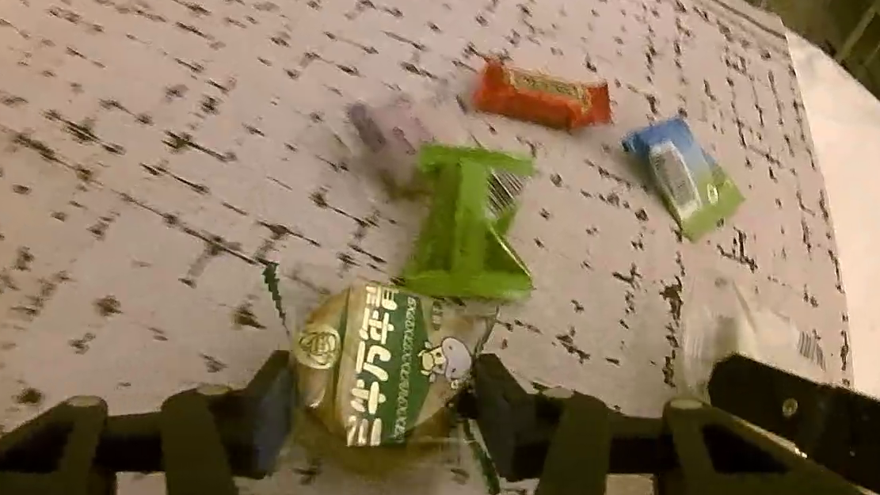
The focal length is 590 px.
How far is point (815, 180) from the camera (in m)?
0.30
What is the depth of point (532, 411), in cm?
10.1
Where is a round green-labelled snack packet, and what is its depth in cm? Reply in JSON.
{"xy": [386, 371], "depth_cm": 13.3}
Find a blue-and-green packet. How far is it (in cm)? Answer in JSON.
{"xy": [682, 177], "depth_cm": 25.2}
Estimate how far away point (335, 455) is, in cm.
16.7
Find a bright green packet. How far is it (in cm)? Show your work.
Location: (468, 225)
Opposite edges: (462, 301), (480, 147)
Apparent size = sqrt((480 - 462)^2 + (301 - 147)^2) = 155 px
Real size: about 5.7 cm
Depth = focal length * real size / apparent size = 590 * 5.7 / 155 = 21.7 cm
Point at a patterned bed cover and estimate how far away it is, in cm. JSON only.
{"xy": [157, 55], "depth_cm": 25.9}
